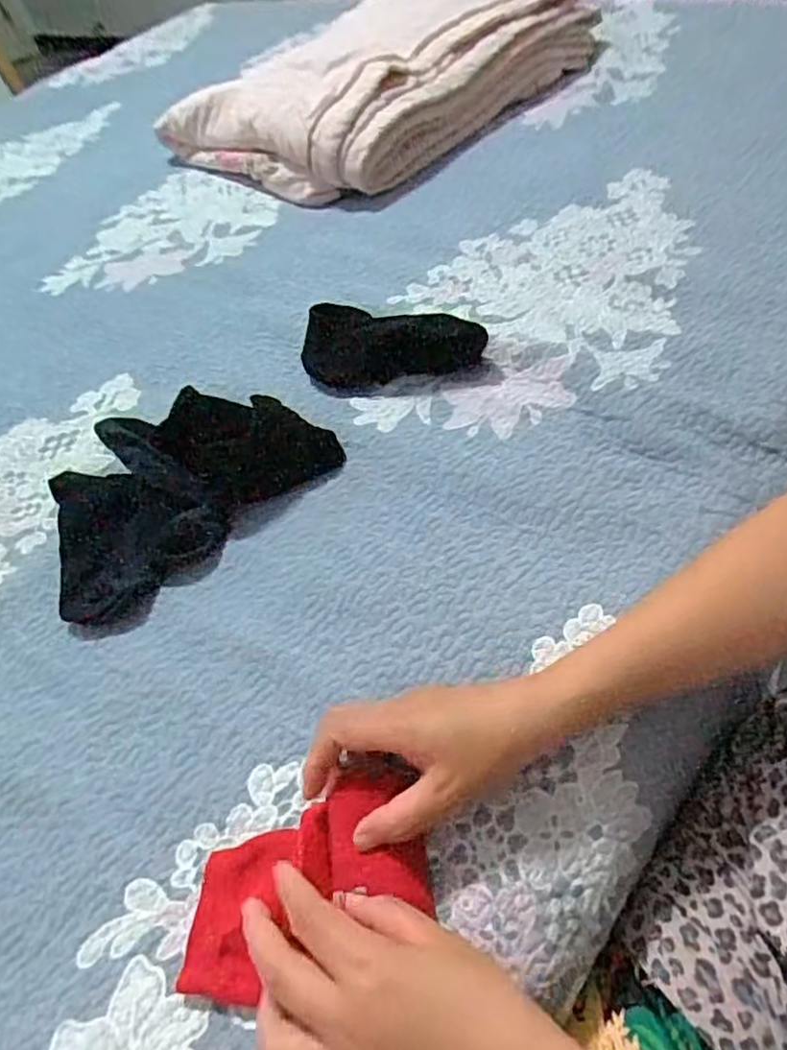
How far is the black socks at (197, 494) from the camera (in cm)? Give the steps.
Edge pixels: (62, 620), (329, 430)
Actual size ≈ 25.3 cm
Size in pixels = √((329 − 62)² + (620 − 430)²) = 328 px
Focal length ≈ 670 px
Distance = focal length × actual size / size in pixels = 670 × 25.3 / 328 = 51.7 cm
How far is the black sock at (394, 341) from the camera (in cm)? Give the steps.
Edge pixels: (303, 345), (481, 359)
Actual size ≈ 15.8 cm
Size in pixels = √((481 − 303)² + (359 − 345)²) = 179 px
Distance = focal length × actual size / size in pixels = 670 × 15.8 / 179 = 59.1 cm
